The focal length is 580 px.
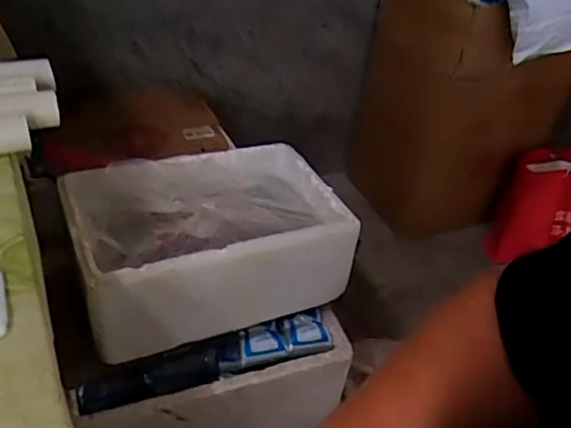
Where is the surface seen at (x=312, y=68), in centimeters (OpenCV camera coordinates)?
(6.7, -35.7, 141.9)

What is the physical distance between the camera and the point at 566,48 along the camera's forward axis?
1.21m

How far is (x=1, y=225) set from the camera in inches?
20.24

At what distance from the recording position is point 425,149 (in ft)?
6.08

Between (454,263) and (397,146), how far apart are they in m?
0.47

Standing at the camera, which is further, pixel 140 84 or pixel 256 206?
pixel 140 84

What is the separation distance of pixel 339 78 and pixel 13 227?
3.671ft

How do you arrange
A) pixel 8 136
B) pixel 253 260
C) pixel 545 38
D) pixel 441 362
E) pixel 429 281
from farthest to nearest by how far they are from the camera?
pixel 429 281
pixel 545 38
pixel 253 260
pixel 8 136
pixel 441 362

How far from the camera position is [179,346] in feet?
2.81

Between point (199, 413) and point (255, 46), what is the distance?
30.19 inches

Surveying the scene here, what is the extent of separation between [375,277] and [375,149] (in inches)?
21.41

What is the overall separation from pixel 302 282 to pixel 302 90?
29.23 inches

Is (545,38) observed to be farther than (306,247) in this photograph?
Yes

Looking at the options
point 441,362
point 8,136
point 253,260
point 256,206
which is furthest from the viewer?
point 256,206

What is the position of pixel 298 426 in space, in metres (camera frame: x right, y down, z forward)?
(0.022, 0.371, 1.008)

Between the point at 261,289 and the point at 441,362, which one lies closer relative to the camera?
the point at 441,362

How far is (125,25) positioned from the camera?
1.10 m

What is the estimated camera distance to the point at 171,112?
4.064ft

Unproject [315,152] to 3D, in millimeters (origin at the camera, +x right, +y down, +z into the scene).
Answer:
(91, -187, 1764)

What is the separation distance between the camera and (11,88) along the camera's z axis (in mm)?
611

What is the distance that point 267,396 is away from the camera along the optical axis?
2.975ft

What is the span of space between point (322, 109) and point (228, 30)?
1.531ft

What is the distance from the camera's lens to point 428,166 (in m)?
1.94
